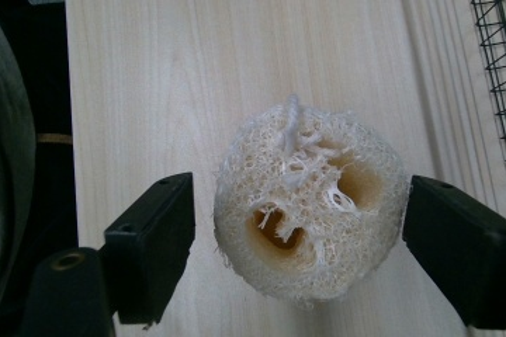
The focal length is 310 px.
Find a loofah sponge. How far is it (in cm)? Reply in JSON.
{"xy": [309, 201], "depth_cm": 9.3}
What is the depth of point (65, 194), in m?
0.279
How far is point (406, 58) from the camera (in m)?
0.176
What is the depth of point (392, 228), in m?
0.093
